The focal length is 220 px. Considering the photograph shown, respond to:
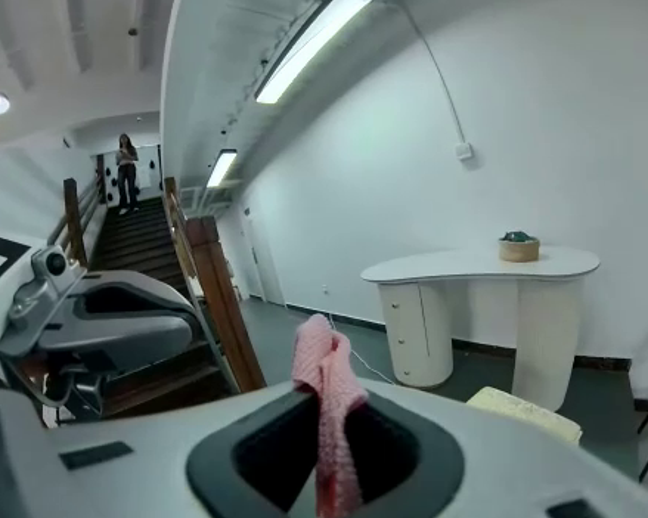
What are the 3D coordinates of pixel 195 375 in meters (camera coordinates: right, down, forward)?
(-0.956, 0.857, 1.390)

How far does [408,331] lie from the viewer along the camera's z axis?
1.15 m

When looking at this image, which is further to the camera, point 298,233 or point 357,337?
point 298,233

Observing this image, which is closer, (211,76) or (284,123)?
(211,76)

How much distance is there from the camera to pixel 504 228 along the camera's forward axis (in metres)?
1.07

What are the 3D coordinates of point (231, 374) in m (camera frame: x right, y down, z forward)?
(-0.677, 0.829, 1.421)

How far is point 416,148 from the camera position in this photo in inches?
53.79

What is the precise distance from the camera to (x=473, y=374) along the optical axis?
1.16m

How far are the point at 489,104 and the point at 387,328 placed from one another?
1.45 meters

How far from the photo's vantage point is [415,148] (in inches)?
54.11

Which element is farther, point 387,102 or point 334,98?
point 334,98

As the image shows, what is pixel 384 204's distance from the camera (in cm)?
169.5

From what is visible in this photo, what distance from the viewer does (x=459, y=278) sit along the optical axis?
34.11 inches

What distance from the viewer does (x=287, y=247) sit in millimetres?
3094

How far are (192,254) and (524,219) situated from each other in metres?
1.84

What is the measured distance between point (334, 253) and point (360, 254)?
373 millimetres

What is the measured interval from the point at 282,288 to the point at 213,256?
2.47 metres
